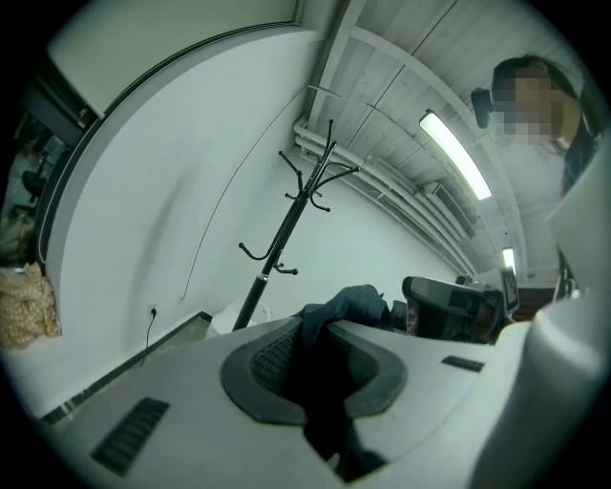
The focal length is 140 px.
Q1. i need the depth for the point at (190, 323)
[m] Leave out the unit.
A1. 1.24

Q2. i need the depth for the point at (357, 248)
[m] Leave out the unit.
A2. 1.94

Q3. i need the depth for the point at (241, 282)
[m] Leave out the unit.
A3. 1.61

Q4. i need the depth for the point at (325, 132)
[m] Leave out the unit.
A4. 1.72

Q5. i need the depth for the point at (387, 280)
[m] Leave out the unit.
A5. 1.99

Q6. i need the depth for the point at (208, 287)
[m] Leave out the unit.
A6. 1.49

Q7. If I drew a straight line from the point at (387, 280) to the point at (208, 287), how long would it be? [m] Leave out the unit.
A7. 2.44

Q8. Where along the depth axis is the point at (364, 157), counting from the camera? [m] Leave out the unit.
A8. 1.84

